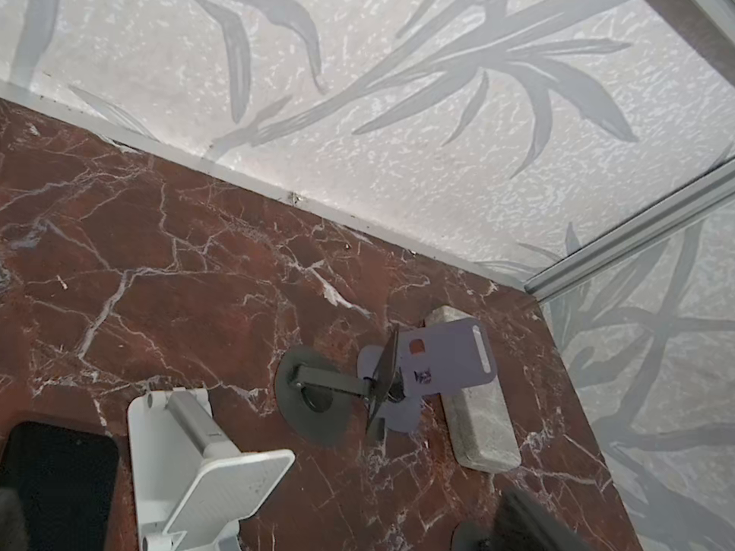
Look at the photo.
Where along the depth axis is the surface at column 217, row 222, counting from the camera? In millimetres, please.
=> 487 millimetres.
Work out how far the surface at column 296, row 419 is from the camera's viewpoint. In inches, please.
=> 17.6 inches.
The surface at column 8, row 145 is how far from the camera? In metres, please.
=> 0.362 metres.
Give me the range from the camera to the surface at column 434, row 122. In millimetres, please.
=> 595 millimetres.
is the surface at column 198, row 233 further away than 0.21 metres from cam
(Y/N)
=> Y.
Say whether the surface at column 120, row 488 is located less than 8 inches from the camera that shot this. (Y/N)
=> N.
